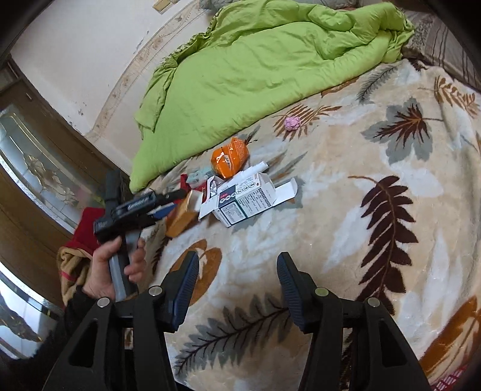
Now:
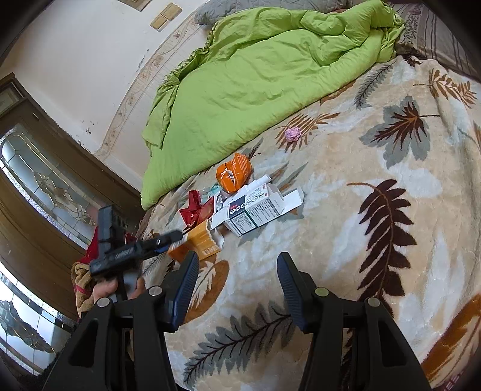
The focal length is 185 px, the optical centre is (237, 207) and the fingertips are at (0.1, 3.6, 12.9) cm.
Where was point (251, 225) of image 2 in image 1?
[241, 215]
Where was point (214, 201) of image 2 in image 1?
[207, 187]
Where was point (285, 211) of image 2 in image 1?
[278, 202]
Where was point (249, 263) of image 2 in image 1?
[243, 252]
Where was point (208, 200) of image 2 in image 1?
[200, 185]
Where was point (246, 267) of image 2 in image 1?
[240, 257]
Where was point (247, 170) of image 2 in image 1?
[243, 155]
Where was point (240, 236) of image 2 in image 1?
[230, 226]
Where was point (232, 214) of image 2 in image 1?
[222, 203]
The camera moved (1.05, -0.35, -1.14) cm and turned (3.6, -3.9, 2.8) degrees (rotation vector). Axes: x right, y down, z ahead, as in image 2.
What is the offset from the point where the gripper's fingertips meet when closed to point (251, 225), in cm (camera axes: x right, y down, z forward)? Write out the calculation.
Match in image 1: (241, 215)
Lens distortion: small
Corrected for the turn = (241, 215) rotated by (-3.6, 3.9, -2.8) degrees = (254, 226)
Shift in x = 254 - 251 = 3 px, too small to triangulate
Depth by eye ~ 26.2 cm
Right of the camera = (x - centre x) * depth / focal length = (251 - 237) * 26.2 / 185 = 2.0 cm
Down from the camera = (y - centre y) * depth / focal length = (225 - 207) * 26.2 / 185 = 2.5 cm
Offset = (right, down, depth) - fingertips = (2.0, 2.5, 26.2) - (0.1, 3.6, 12.9) = (1.9, -1.1, 13.3) cm
Between the fingers? no
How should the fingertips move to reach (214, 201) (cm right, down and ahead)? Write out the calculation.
Match in image 1: (207, 187)
Lens distortion: small
Corrected for the turn = (207, 187) rotated by (-3.6, 3.9, -2.8) degrees = (219, 200)
Shift in x = 219 - 214 = 5 px, too small to triangulate
Depth by eye ~ 33.9 cm
Right of the camera = (x - centre x) * depth / focal length = (214 - 237) * 33.9 / 185 = -4.2 cm
Down from the camera = (y - centre y) * depth / focal length = (201 - 207) * 33.9 / 185 = -1.1 cm
Offset = (right, down, depth) - fingertips = (-4.2, -1.1, 33.9) - (0.1, 3.6, 12.9) = (-4.3, -4.7, 21.0) cm
Between the fingers? no
